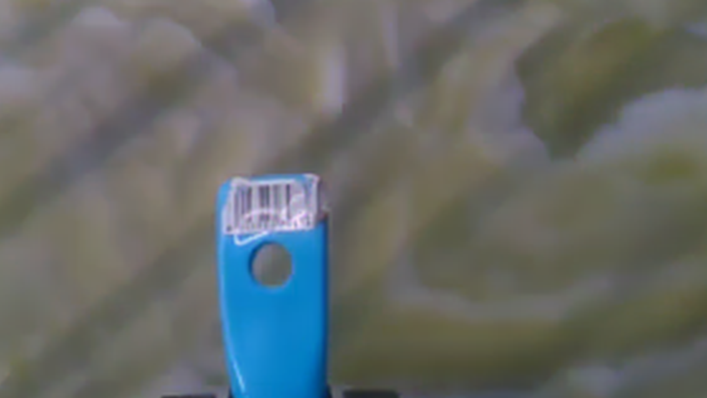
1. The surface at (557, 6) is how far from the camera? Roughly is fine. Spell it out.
Thirty-one centimetres.
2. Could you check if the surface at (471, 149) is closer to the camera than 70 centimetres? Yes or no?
Yes.
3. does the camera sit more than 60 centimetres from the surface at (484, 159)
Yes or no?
No.
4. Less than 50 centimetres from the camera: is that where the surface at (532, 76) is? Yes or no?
Yes.
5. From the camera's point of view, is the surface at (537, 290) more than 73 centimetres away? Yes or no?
No.
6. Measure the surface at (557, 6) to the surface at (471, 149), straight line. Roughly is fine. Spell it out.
Five centimetres.
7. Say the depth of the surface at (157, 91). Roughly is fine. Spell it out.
Thirty-one centimetres.
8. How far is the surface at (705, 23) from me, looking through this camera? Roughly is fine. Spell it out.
Thirty-one centimetres.
